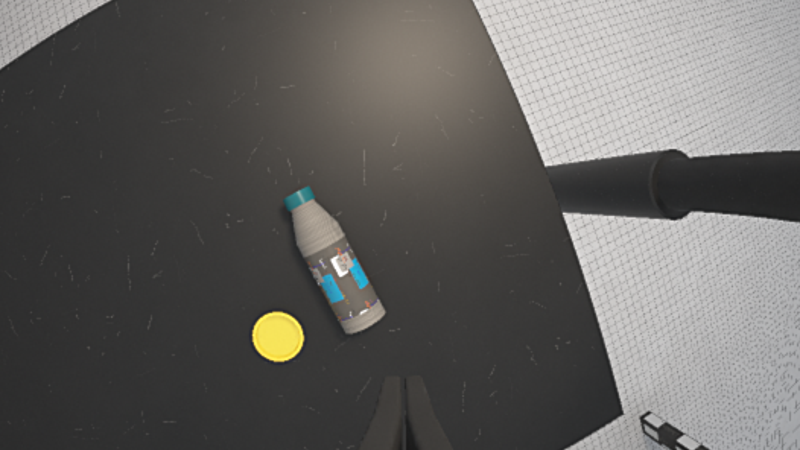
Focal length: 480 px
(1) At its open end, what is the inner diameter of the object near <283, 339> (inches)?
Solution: 1.9 in
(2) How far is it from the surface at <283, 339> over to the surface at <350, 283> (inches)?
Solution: 4.2 in
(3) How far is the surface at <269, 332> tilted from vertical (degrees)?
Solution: 90°
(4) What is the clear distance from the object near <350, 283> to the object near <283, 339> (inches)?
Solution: 1.6 in
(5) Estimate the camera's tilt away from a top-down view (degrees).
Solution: 9°
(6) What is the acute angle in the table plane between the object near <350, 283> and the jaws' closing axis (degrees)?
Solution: 64°
